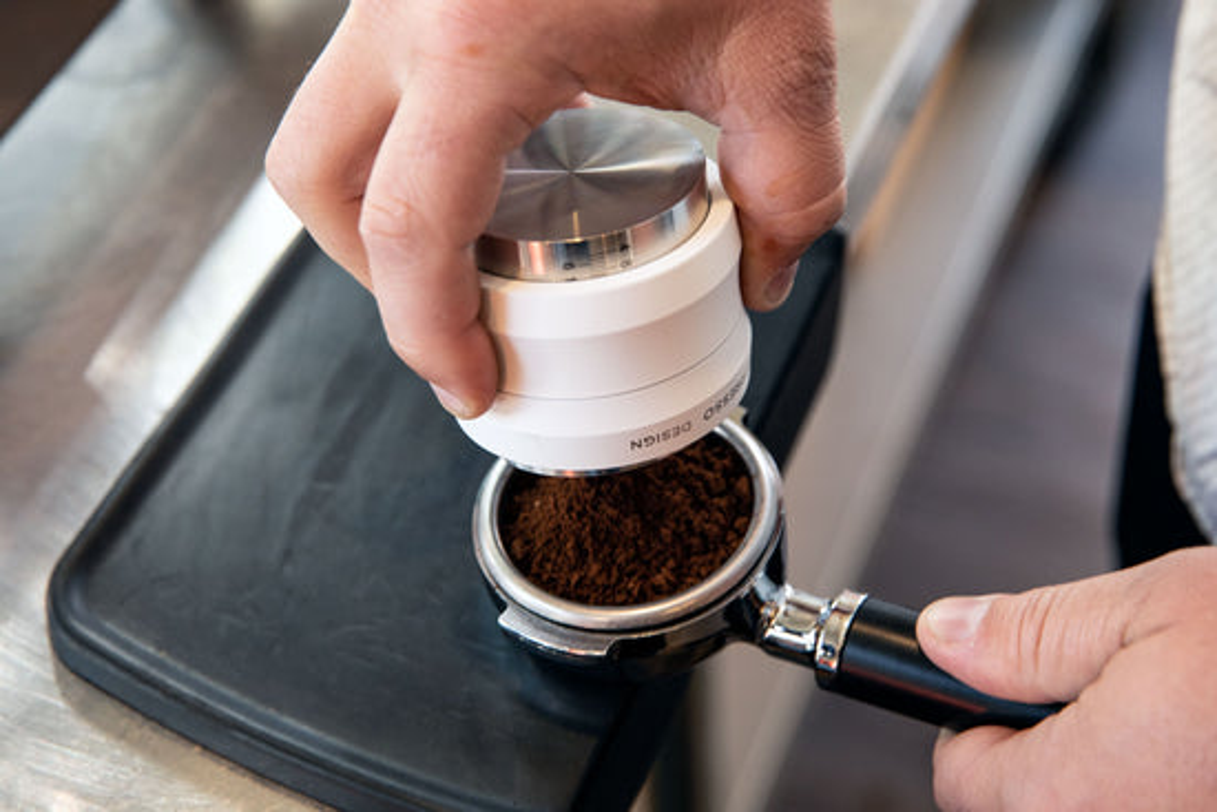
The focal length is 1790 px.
Now determine: the spot at (310, 332) or the stainless steel knob at (596, 198), which is farther from the camera?
=> spot at (310, 332)
Now determine: the spot at (377, 217) or the coffee grounds in basket at (629, 525), which is farther from the camera?
=> coffee grounds in basket at (629, 525)
What distance is the chrome portafilter rim at (649, 611) from the camera at? [centimetres] Leave out the unit.
=> 39.6
Give the depth of the black portafilter handle at (888, 664) relative to the camera. [centimetres] Leave out the unit.
=> 39.7
What depth would a depth sensor at the camera report for the spot at (937, 651)? [centimetres] Leave out the unit.
=> 38.9
Tell me the distance from the viewpoint to the spot at (695, 386). [centimetres] Leave out the unit.
=> 36.9
